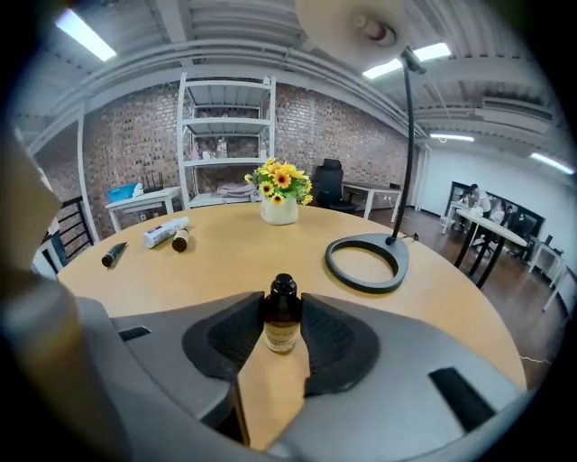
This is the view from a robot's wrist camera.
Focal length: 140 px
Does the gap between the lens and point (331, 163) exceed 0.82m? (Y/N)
Y

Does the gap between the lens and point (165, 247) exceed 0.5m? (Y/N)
N

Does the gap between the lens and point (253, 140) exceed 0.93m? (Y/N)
Y

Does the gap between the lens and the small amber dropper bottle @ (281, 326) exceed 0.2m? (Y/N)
N

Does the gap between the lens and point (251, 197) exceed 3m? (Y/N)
N

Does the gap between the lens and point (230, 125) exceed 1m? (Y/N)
Y

